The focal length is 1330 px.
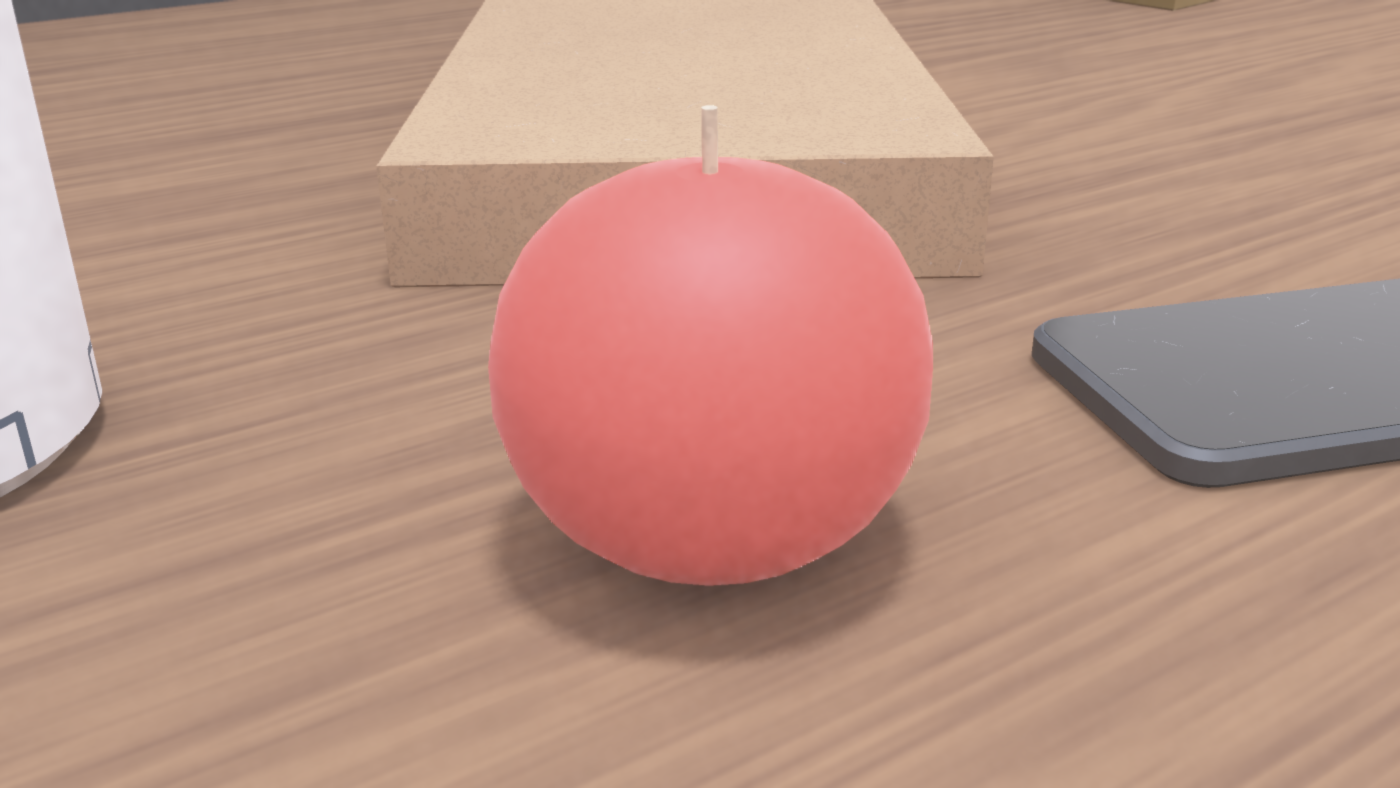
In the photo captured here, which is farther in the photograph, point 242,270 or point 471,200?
point 242,270

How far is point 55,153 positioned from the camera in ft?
1.517

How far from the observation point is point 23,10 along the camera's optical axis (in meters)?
0.670

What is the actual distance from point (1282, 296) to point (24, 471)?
0.276 m

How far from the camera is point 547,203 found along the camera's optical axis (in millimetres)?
338

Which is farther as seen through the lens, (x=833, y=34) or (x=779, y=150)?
(x=833, y=34)

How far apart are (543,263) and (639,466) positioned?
0.036 metres

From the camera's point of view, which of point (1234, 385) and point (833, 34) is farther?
point (833, 34)

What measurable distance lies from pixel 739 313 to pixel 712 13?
1.122 feet

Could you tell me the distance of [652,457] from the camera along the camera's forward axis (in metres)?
0.190

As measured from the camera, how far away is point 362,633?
215mm

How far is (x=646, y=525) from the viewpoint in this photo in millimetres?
197

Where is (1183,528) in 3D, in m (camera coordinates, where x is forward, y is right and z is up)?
(0.241, 0.087, -0.024)

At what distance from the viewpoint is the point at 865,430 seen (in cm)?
19.6

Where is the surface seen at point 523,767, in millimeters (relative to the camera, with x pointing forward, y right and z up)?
(187, -25, -52)

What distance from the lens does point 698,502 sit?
0.192m

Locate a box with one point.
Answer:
(639, 102)

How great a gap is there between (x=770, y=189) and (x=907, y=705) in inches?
3.17
